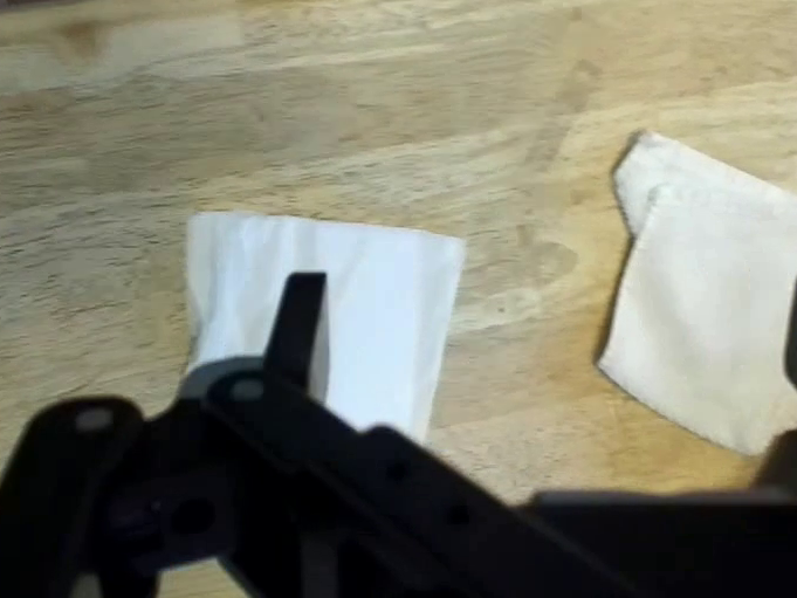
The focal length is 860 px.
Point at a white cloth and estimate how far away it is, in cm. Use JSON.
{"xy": [729, 235], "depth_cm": 54.3}
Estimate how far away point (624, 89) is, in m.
0.522
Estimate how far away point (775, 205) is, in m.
0.546
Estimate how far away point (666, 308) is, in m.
0.548
